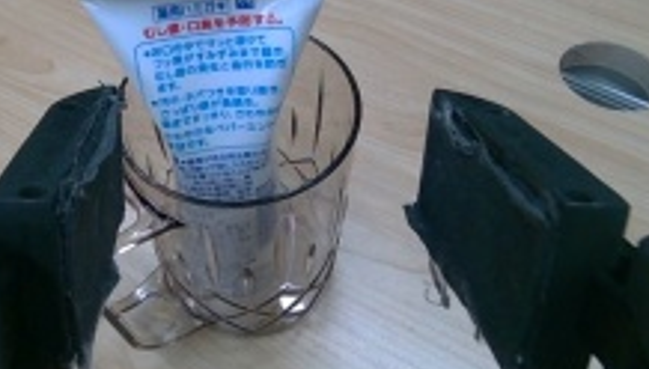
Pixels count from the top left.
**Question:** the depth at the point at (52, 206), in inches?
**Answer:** It's 3 in away.

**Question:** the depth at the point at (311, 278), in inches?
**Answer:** It's 9 in away.

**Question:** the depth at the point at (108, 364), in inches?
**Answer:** It's 10 in away.

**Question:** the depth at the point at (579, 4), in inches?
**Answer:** It's 15 in away.

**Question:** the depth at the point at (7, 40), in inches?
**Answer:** It's 14 in away.

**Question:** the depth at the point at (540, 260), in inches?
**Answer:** It's 3 in away.

